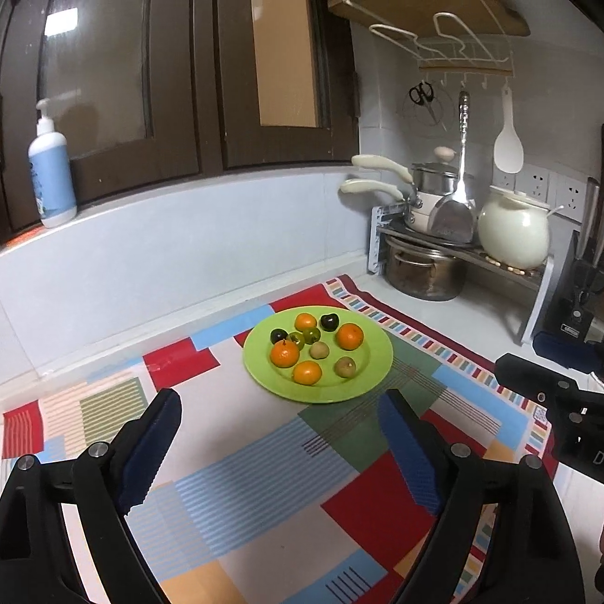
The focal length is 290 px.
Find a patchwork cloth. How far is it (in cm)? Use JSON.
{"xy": [273, 498], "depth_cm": 24.2}
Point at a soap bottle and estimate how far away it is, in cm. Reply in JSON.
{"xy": [64, 204], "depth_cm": 28.3}
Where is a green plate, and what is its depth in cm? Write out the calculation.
Pixel: (374, 357)
Endpoints: (243, 354), (392, 354)
Size in pixels = 392 - 243 = 149 px
True size ~ 21.8 cm
Distance from the camera = focal length * true size / size in pixels = 290 * 21.8 / 149 = 42.4 cm
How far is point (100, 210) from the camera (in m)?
0.319
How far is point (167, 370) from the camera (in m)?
0.406
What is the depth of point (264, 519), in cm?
22.1
